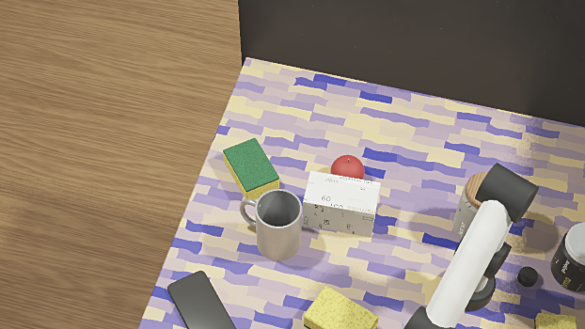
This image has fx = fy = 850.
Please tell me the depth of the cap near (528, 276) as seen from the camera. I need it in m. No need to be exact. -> 1.4
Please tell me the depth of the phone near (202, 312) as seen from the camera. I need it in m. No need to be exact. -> 1.4
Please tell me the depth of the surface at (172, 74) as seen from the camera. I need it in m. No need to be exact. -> 2.7
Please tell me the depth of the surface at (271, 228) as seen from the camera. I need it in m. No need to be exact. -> 1.4
